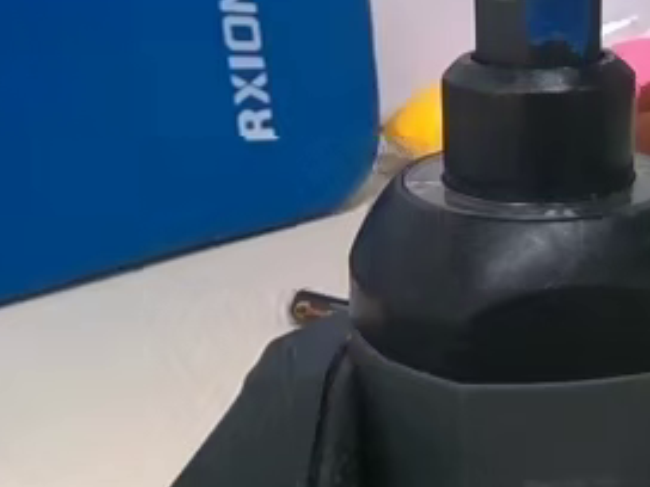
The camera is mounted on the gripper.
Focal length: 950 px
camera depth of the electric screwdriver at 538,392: 0.07 meters.
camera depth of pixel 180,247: 0.45 meters.
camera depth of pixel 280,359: 0.09 meters.
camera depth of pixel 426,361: 0.08 meters.
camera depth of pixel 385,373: 0.08 meters.
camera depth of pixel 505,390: 0.07 meters.
